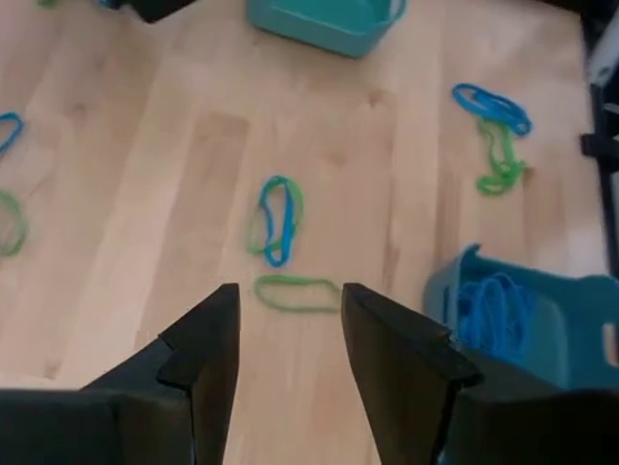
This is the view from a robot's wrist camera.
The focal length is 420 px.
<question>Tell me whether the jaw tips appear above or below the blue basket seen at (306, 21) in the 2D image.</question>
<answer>below</answer>
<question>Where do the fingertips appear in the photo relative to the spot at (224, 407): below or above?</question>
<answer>above</answer>
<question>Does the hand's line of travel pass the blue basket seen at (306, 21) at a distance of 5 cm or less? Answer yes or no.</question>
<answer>no</answer>
